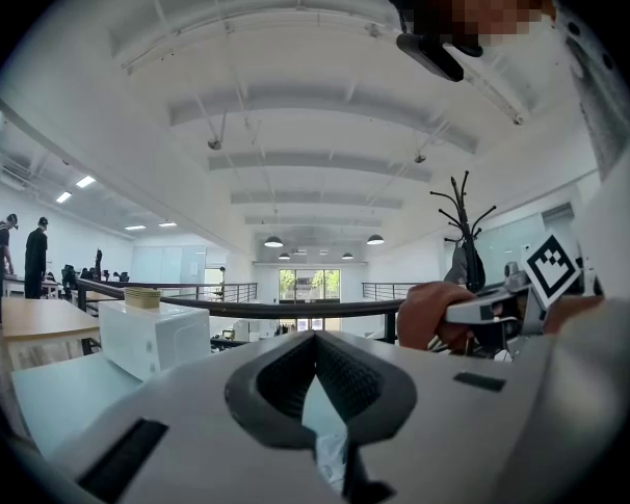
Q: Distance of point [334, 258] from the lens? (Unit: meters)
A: 6.902 m
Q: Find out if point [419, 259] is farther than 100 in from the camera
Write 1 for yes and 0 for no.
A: 1
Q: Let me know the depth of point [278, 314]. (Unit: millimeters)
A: 810 mm
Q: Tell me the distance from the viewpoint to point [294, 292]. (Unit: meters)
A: 6.274 m
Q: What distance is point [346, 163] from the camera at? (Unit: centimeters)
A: 341.7 cm
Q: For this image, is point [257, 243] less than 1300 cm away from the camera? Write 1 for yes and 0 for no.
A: 1
